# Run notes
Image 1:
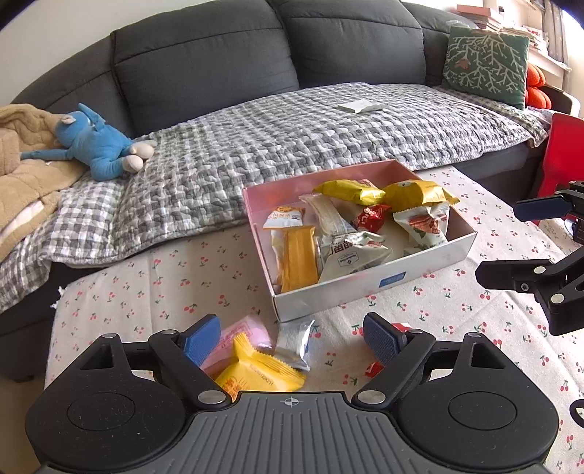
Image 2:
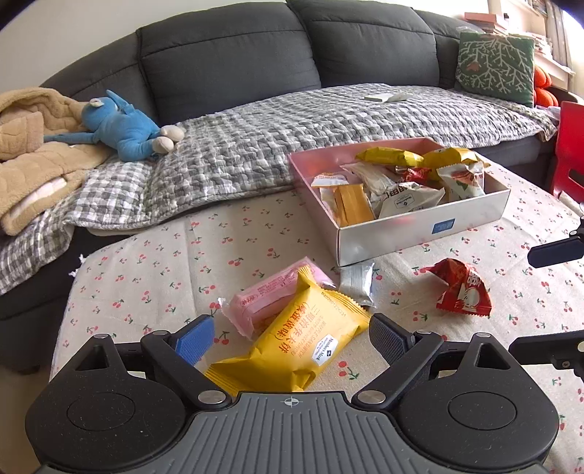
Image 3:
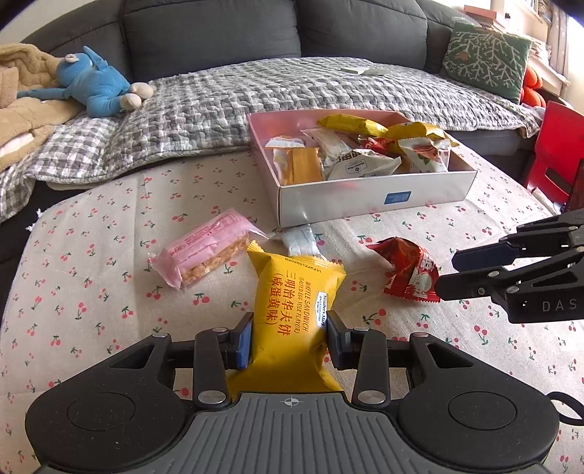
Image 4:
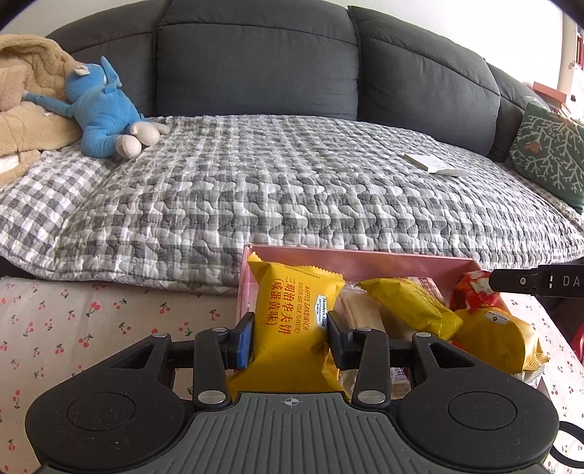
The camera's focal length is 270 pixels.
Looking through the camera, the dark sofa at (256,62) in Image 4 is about 56.0 cm away.
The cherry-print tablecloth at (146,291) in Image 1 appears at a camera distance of 32.9 cm.
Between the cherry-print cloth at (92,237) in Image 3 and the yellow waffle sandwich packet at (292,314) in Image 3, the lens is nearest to the yellow waffle sandwich packet.
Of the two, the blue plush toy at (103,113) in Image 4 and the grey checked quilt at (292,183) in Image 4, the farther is the blue plush toy.
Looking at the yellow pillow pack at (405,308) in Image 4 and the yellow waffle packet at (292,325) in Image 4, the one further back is the yellow pillow pack.
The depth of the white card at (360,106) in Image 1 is 53.0 cm.
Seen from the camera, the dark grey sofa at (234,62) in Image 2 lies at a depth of 69.6 cm.
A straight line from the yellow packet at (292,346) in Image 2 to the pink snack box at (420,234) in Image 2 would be 18.3 cm long.
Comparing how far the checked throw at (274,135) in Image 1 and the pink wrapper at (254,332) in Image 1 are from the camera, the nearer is the pink wrapper.
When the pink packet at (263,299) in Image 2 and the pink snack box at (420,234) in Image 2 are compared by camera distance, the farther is the pink snack box.
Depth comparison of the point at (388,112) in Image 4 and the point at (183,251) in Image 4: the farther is the point at (388,112) in Image 4.
